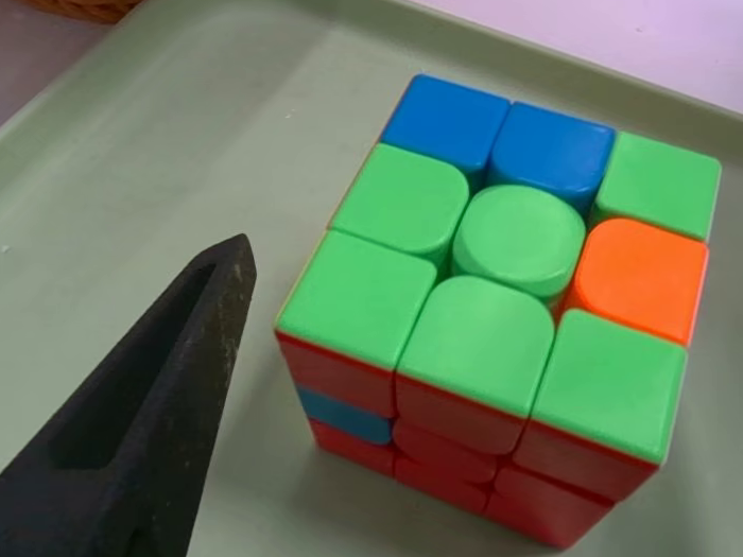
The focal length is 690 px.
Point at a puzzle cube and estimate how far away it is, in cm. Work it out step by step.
Position in the image: (510, 279)
Opposite edges: (311, 257), (686, 367)
Apparent size = sqrt((686 - 311)^2 + (367 - 257)^2) = 391 px
Actual size ≈ 5.5 cm
Depth = focal length * actual size / apparent size = 690 * 5.5 / 391 = 9.7 cm
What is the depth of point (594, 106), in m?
0.193
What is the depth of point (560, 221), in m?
0.104
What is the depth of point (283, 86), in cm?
19.8
